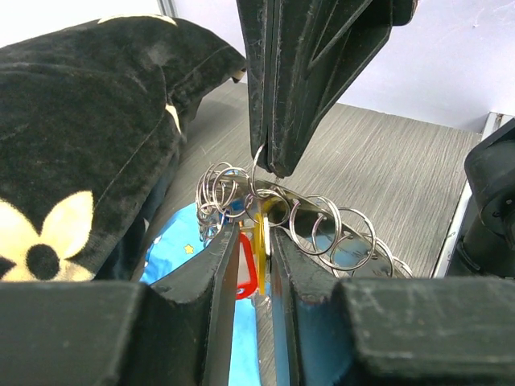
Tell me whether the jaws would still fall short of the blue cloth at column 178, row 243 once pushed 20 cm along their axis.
no
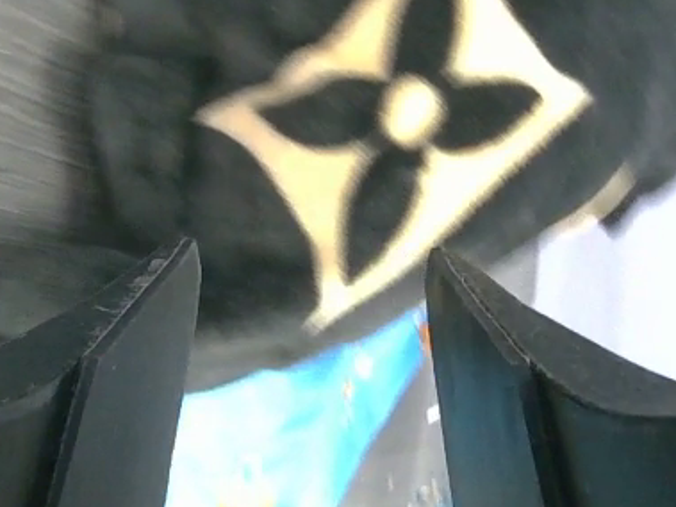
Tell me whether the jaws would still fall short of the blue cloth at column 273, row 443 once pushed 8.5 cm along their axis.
no
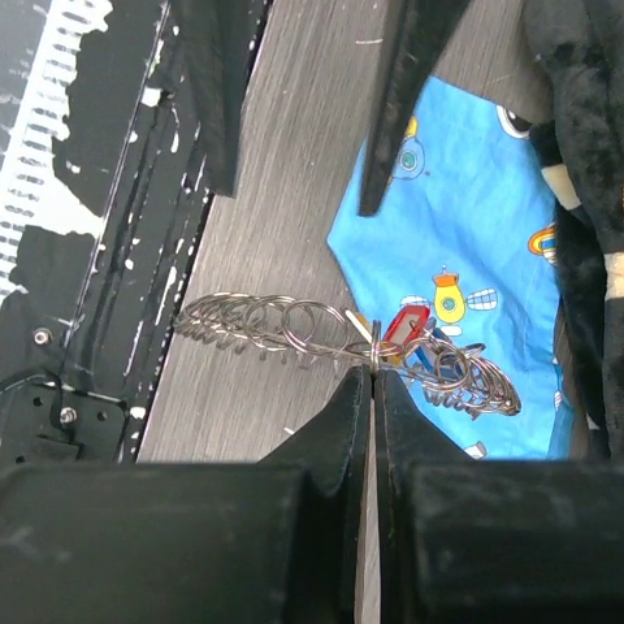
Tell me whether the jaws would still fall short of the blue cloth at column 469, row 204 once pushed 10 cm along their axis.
yes
